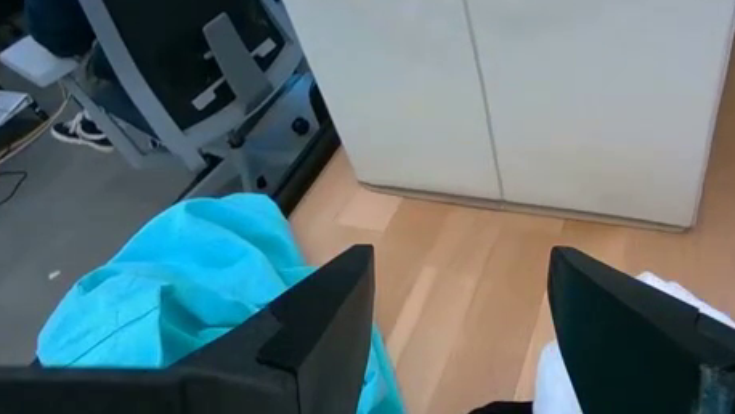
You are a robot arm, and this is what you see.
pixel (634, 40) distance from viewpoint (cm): 27.1
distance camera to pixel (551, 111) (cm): 33.1
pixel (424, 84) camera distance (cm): 36.1
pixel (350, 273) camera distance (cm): 9.1
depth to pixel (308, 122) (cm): 214.0
